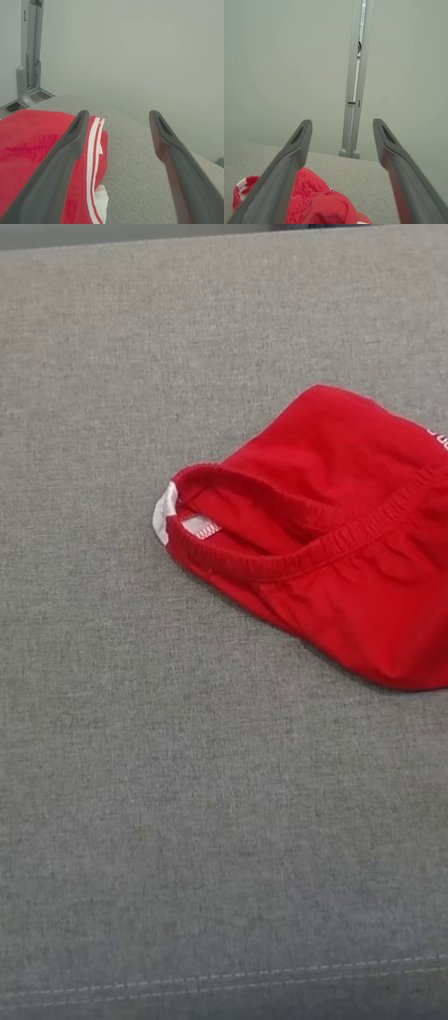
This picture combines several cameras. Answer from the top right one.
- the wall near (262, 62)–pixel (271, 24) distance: 17.9 centimetres
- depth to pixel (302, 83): 73.3 centimetres
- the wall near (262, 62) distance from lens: 74.3 centimetres
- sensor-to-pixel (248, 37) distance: 72.5 centimetres
